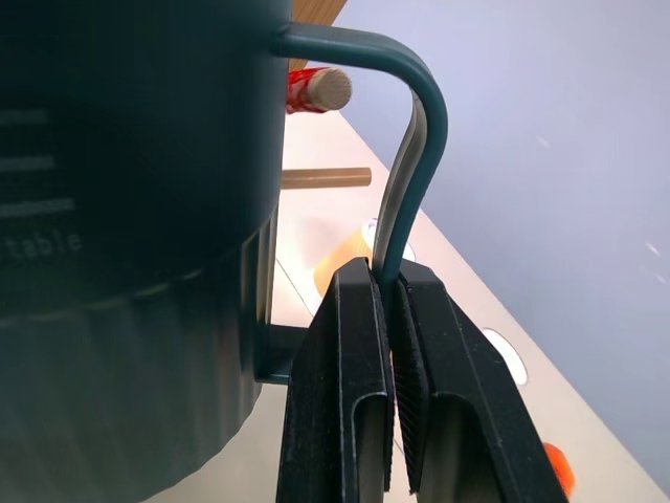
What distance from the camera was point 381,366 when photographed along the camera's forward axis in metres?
0.062

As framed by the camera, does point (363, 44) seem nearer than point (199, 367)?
Yes

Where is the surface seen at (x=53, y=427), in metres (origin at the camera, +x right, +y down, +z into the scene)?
(-0.050, 0.032, 0.074)

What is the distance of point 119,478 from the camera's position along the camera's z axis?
0.089 meters

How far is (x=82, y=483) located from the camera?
0.085 m

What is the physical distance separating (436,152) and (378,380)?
1.45 inches

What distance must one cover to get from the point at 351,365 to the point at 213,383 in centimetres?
3.8

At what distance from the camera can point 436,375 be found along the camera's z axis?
0.200 ft

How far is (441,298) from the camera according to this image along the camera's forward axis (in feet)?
0.243

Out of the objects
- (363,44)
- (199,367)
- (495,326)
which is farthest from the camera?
(495,326)

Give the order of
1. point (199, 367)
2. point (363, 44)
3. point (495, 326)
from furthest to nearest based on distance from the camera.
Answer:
point (495, 326), point (199, 367), point (363, 44)

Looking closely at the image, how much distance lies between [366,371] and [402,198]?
3.1cm

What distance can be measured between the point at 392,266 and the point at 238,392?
0.048 meters

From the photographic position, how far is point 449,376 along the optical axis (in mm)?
61

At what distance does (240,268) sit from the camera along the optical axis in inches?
2.80

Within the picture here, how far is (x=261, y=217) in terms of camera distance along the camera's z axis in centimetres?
7.1

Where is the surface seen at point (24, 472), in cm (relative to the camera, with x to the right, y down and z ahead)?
(-5.5, 4.0, 7.4)

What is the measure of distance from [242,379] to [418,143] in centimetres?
6.5

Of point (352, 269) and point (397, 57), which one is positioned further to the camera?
point (352, 269)

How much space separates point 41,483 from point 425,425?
0.241 feet

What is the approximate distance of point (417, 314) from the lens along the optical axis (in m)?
0.070

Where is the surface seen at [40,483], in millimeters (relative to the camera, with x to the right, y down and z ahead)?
(-55, 44, 78)

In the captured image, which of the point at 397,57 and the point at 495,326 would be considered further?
the point at 495,326
